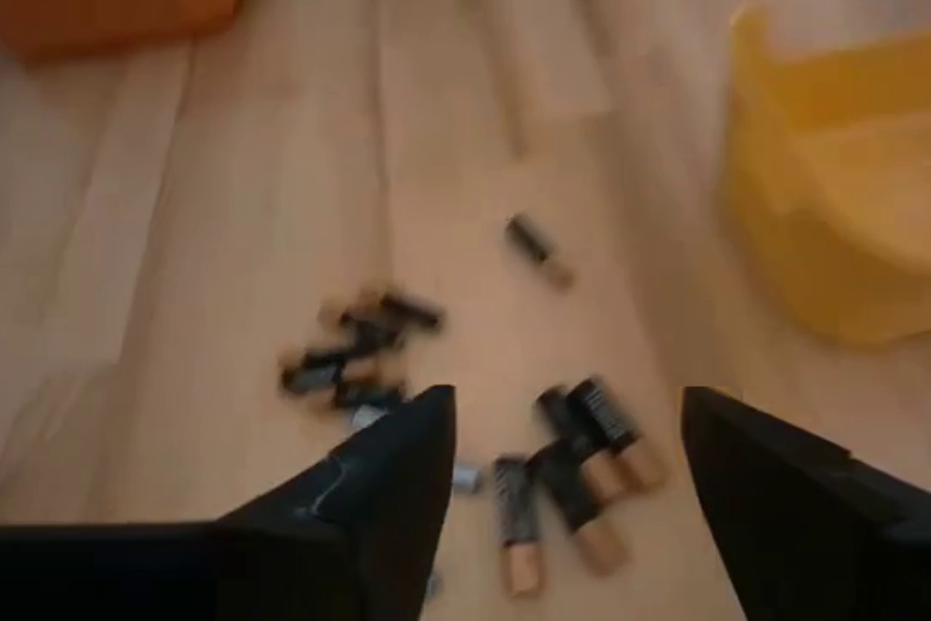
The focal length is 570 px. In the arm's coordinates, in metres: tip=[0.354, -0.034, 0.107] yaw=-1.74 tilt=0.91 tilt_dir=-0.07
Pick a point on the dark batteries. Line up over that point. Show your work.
Dark batteries: at (564, 452)
Spot straight below the gripper: (578, 523)
Gap right in the image ≈ -0.004 m
Gap up in the image ≈ 0.026 m
Image right, in the arm's axes = (cos(yaw), sin(yaw)) = (cos(-1.74), sin(-1.74)) = (-0.168, -0.986)
Image up, in the arm's axes = (-sin(yaw), cos(yaw)) = (0.986, -0.168)
Move = gap right × image right + gap up × image up = -0.004 × (-0.168, -0.986) + 0.026 × (0.986, -0.168) = (0.026, 0.000) m
New position = tip + move = (0.354, -0.034) + (0.026, 0.000) = (0.380, -0.034) m
Length of the move = √(0.026² + 0.000²) = 0.026 m
Lined up to begin with (within 0.02 m)? 0.026 ≥ 0.02, so no
